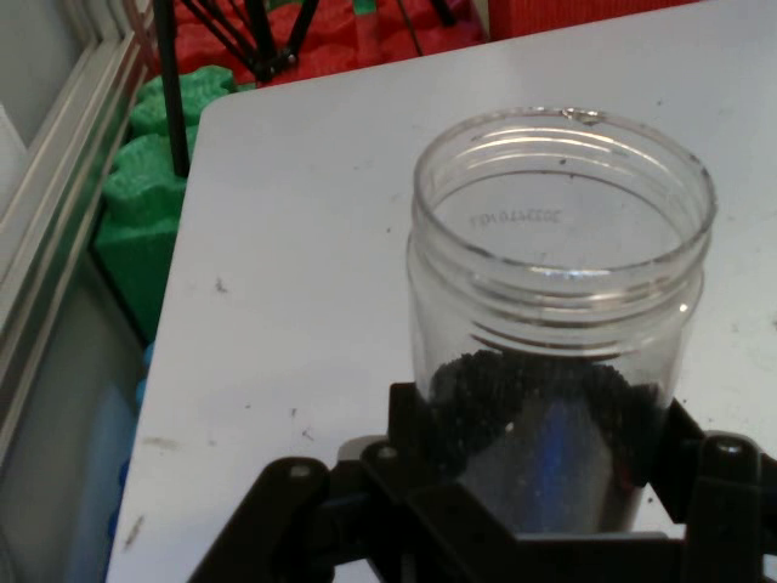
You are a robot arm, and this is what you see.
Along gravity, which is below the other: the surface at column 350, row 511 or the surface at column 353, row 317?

surface at column 353, row 317

